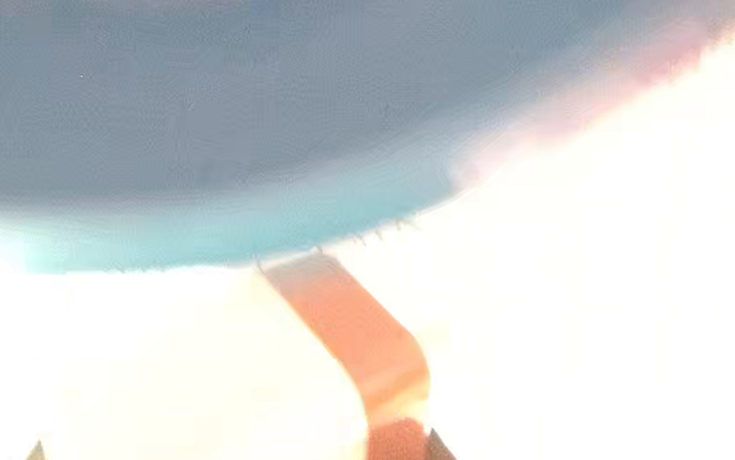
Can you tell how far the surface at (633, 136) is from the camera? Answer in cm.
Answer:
Approx. 12.0 centimeters
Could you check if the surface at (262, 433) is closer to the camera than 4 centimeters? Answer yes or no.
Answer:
No
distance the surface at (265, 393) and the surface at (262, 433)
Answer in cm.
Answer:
Approx. 0.4 centimeters
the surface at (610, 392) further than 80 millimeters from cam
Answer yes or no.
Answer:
Yes
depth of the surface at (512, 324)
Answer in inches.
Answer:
Approx. 5.5 inches
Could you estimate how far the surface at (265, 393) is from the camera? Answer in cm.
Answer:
Approx. 7.5 centimeters
